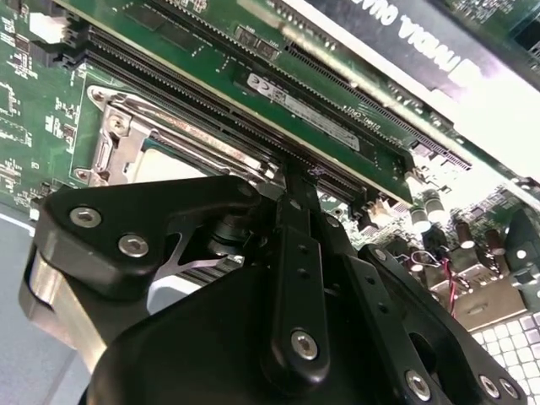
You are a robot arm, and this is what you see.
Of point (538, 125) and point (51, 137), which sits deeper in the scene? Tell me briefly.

Between point (538, 125) and point (51, 137), the one lying at greater depth is point (51, 137).

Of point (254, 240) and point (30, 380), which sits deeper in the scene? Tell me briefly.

Between point (254, 240) and point (30, 380), the one lying at greater depth is point (30, 380).

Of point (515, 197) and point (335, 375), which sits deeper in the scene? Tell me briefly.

Between point (515, 197) and point (335, 375), the one lying at greater depth is point (515, 197).

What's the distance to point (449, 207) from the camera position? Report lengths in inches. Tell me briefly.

The distance from the camera to point (449, 207) is 6.4 inches.

